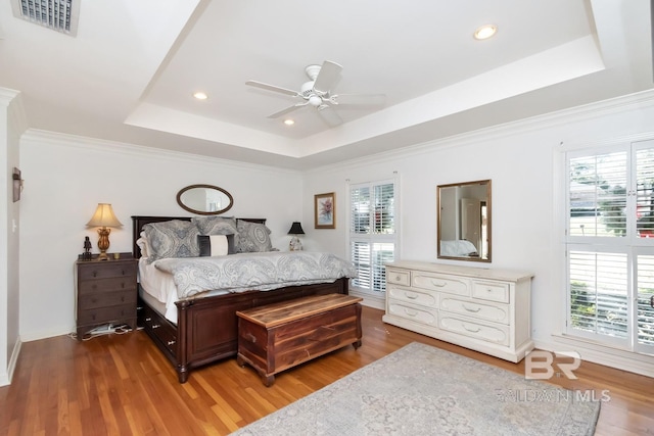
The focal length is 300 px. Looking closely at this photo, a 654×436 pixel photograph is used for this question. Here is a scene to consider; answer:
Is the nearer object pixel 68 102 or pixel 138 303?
pixel 68 102

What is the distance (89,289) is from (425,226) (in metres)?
4.05

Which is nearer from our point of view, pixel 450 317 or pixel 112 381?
pixel 112 381

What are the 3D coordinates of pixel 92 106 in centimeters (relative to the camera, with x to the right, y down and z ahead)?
(-213, -101, 277)

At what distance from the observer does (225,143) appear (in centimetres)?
401

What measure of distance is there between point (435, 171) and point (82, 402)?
410 cm

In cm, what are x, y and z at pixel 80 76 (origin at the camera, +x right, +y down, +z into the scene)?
(-180, -104, 222)

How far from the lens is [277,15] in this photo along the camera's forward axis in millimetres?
1983

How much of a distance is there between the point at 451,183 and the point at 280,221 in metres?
3.09

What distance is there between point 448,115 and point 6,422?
4130 millimetres

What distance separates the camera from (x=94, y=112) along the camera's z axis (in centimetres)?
291

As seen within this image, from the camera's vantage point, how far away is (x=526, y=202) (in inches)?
125

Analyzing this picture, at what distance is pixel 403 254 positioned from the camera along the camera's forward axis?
430 centimetres

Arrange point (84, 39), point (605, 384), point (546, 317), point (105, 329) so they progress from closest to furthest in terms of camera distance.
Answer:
point (84, 39) → point (605, 384) → point (546, 317) → point (105, 329)

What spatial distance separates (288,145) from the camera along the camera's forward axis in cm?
472

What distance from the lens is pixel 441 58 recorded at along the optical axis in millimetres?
2492

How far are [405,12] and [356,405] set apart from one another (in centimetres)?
265

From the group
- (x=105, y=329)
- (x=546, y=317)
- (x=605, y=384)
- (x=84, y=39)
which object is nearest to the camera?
(x=84, y=39)

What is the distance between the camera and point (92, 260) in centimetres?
341

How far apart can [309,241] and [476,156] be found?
327cm

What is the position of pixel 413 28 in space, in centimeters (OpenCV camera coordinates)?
(60, -132, 211)

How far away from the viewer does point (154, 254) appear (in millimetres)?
3578

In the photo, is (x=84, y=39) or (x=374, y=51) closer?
(x=84, y=39)
